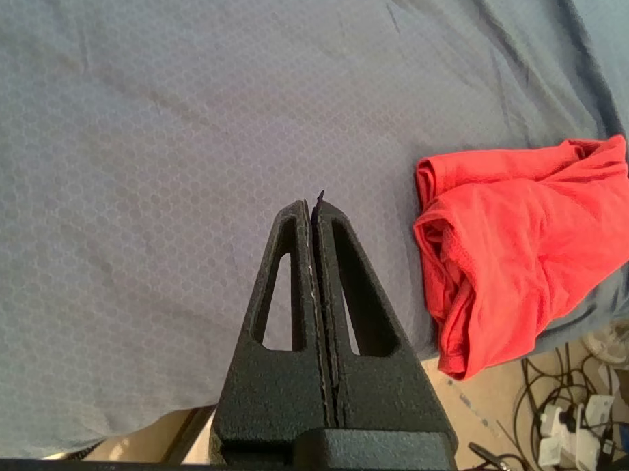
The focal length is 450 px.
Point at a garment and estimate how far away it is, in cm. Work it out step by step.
Position in the image: (522, 246)
Opposite edges: (513, 149), (544, 329)
Span in the image = √((544 - 513)² + (329 - 149)²) = 183 px
Physical span ≈ 16.3 cm
Distance = focal length × physical span / span in the image = 450 × 16.3 / 183 = 40.1 cm
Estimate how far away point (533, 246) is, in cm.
37.7
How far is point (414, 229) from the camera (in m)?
0.345
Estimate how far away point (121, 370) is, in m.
0.231
